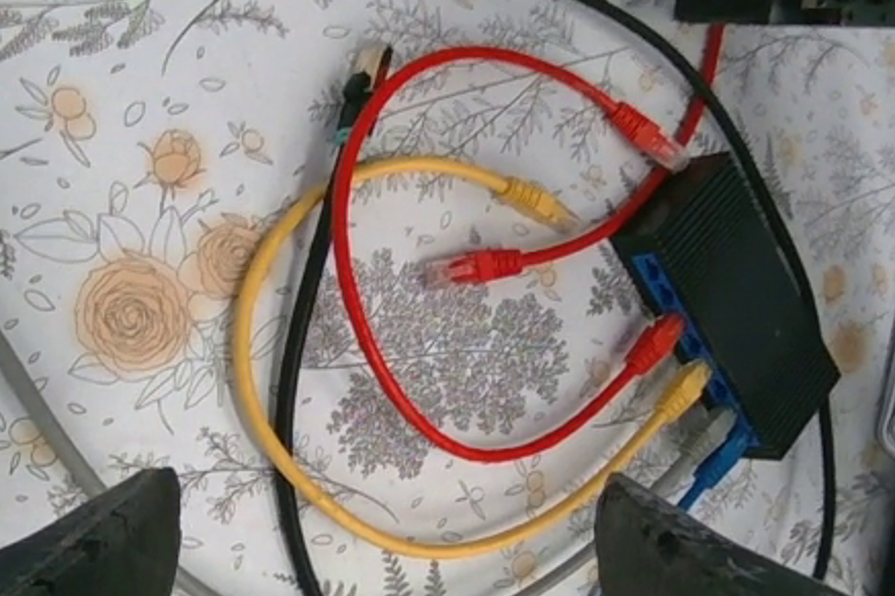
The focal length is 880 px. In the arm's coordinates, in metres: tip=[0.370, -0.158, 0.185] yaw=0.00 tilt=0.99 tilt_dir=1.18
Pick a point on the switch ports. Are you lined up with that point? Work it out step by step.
Switch ports: pixel (695, 363)
Spot straight below the gripper: (125, 434)
Offset right in the picture ≈ 0.260 m
Offset up in the picture ≈ 0.028 m
Picture right, in the arm's axes = (cos(yaw), sin(yaw)) = (cos(0.00), sin(0.00)) = (1.000, 0.000)
Picture up, in the arm's axes = (-sin(yaw), cos(yaw)) = (0.000, 1.000)
Move = offset right · picture right + offset up · picture up = 0.260 · (1.000, 0.000) + 0.028 · (0.000, 1.000) = (0.260, 0.028) m
Goal = tip + move = (0.370, -0.158) + (0.260, 0.028) = (0.630, -0.130) m
Distance to move = √(0.260² + 0.028²) = 0.262 m
Lined up (within 0.02 m)? 0.262 ≥ 0.02, so no
